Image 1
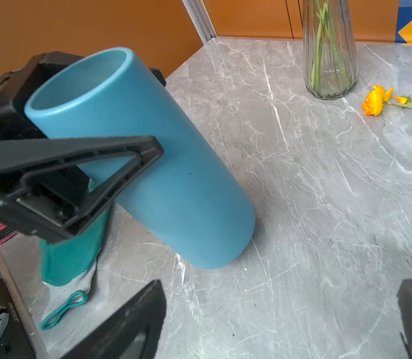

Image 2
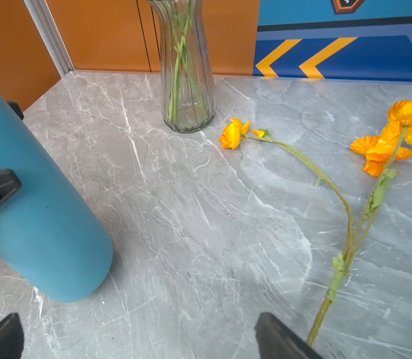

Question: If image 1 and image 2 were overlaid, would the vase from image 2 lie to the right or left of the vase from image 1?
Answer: Left

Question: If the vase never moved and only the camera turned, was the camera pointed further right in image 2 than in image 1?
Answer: Yes

